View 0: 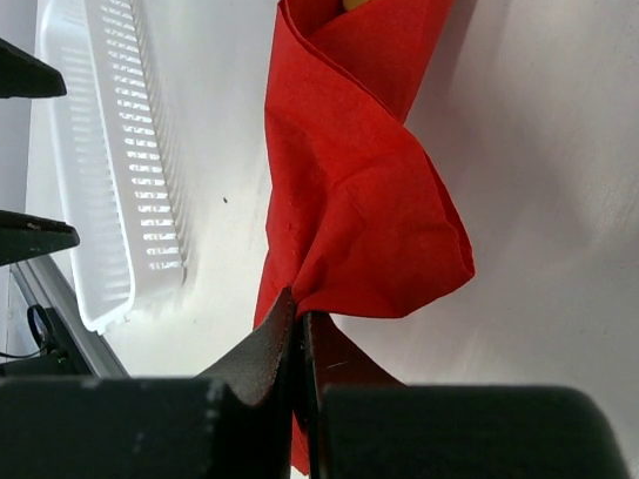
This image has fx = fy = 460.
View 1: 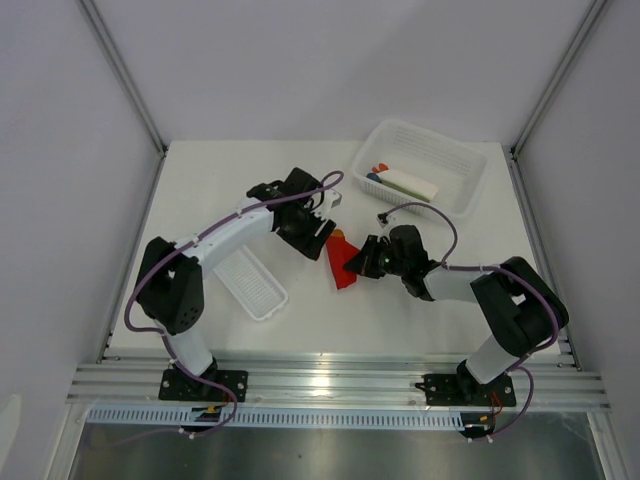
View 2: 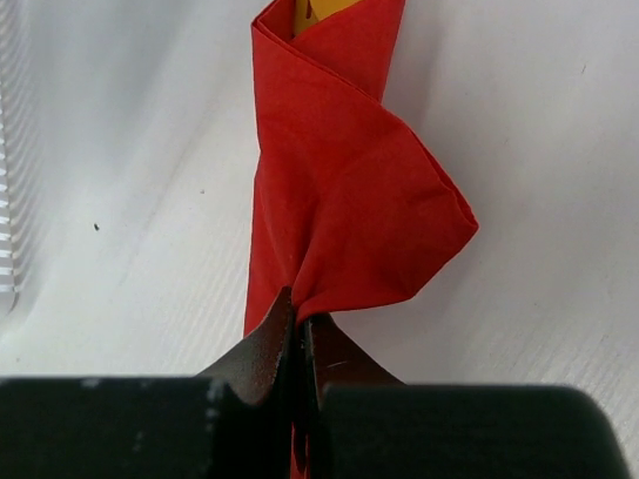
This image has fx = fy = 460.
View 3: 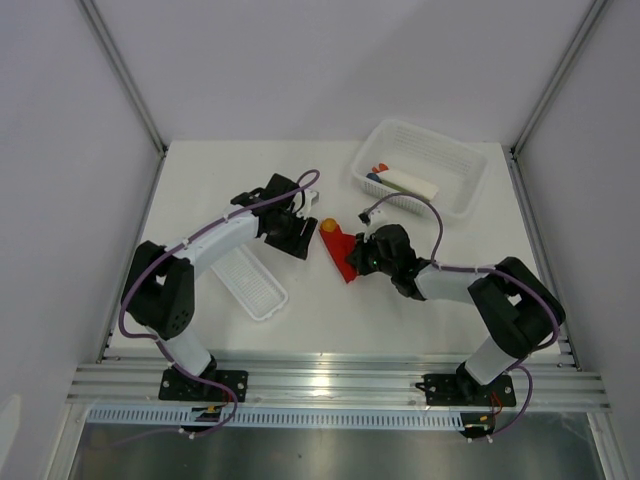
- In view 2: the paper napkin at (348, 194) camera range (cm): 13.1
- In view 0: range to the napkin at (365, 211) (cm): 12.8
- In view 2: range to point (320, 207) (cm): 13.4
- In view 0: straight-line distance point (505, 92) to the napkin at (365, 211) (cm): 7.1
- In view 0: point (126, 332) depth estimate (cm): 39.1
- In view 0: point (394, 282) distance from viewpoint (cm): 12.8
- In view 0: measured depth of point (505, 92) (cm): 15.6
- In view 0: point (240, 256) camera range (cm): 26.6
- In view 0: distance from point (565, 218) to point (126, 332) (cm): 35.8
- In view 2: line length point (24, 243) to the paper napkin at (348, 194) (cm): 21.6
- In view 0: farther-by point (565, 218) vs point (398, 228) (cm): 2.0
